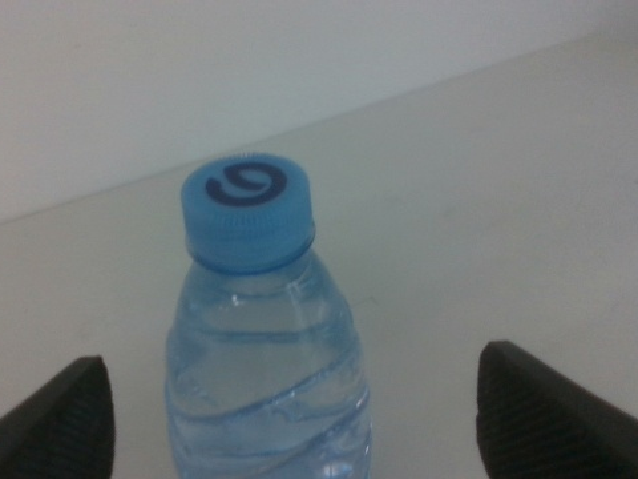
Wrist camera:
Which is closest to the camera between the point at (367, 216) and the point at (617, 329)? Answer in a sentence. Of the two, the point at (367, 216) and the point at (617, 329), the one nearest the camera is the point at (617, 329).
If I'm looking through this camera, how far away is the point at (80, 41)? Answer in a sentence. From where the picture was taken, the point at (80, 41) is about 404 mm away.
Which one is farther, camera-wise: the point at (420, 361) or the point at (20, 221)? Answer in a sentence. Of the point at (420, 361) and the point at (20, 221), the one sitting further away is the point at (20, 221).
